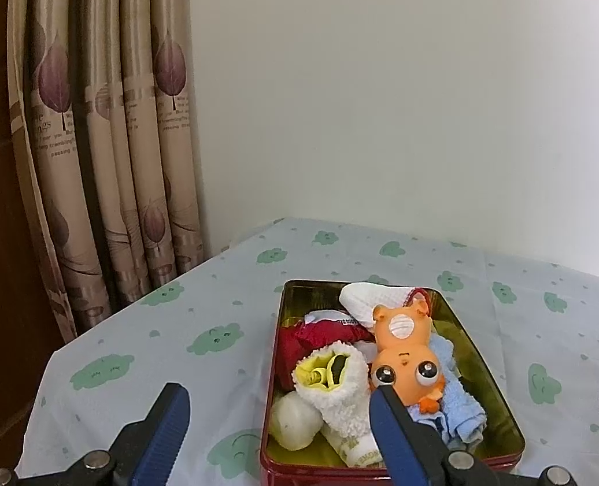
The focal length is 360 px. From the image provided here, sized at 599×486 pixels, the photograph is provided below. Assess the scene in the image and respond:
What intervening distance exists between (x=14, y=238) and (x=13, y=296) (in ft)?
0.422

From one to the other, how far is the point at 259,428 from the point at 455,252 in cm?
51.0

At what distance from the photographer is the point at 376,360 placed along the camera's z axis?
243mm

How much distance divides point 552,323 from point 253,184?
2.204ft

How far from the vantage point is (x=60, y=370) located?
292 mm

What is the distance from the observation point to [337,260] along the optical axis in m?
0.576

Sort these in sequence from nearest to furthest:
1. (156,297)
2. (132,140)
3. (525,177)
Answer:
1. (156,297)
2. (525,177)
3. (132,140)

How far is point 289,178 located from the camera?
0.776 meters

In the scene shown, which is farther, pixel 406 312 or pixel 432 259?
pixel 432 259

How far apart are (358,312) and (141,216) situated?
2.034ft

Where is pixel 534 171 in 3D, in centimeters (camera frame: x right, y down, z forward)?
(43.6, -14.8, 54.8)

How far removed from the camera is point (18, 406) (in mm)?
582

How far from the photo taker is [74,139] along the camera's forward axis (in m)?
0.561

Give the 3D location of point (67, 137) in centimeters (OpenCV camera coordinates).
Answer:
(-42.0, -21.1, 53.5)

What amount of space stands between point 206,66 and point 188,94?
84 millimetres

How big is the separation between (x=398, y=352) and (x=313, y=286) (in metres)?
0.162

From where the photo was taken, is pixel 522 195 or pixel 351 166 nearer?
pixel 522 195

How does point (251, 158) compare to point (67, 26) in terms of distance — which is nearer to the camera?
point (67, 26)

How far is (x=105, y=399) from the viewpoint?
25.8cm

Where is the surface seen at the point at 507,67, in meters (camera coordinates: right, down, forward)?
(0.384, -0.338, 0.517)

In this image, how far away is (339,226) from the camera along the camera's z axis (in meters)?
0.727

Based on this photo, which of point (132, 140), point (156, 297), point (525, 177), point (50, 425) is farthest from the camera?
point (132, 140)

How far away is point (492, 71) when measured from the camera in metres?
0.536
